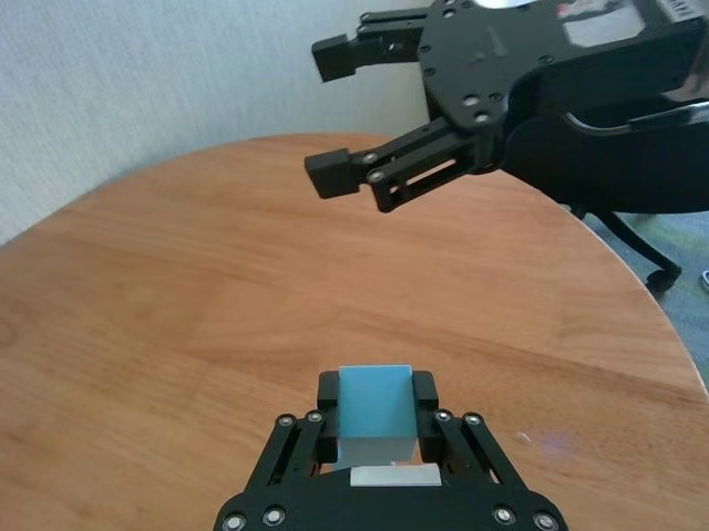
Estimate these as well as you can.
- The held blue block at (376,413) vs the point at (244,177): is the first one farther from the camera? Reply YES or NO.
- NO.
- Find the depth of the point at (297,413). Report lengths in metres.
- About 0.280 metres.
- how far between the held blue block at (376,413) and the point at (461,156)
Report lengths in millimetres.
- About 100 millimetres.
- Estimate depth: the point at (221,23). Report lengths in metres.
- About 0.528 metres.
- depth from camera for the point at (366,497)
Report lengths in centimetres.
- About 10.7 centimetres.
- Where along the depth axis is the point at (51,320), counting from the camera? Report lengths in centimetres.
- About 35.3 centimetres.
